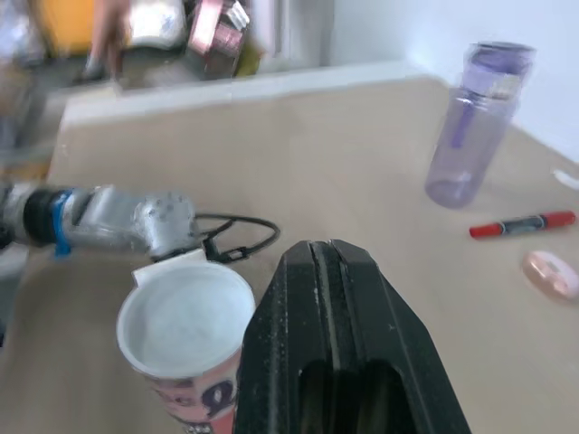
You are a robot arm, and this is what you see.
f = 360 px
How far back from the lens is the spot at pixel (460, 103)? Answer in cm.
Around 40.8 cm.
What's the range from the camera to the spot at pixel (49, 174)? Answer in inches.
Maybe 20.3 in.
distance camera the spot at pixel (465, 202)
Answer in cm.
44.1 cm.
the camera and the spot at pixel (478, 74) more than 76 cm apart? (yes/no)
no
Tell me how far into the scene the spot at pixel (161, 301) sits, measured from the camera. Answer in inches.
About 7.3 in from the camera.
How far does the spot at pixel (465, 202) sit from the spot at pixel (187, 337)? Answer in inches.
Around 15.2 in.
